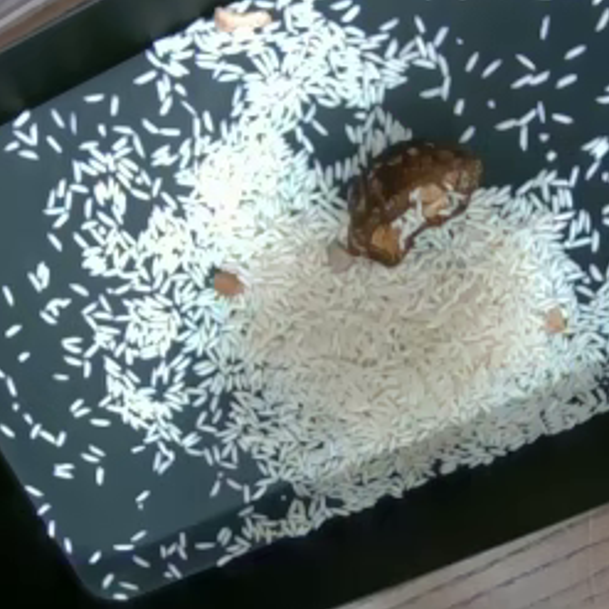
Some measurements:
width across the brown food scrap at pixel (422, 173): 2.6 centimetres
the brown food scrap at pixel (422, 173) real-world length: 4.2 centimetres
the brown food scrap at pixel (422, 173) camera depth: 23.0 centimetres
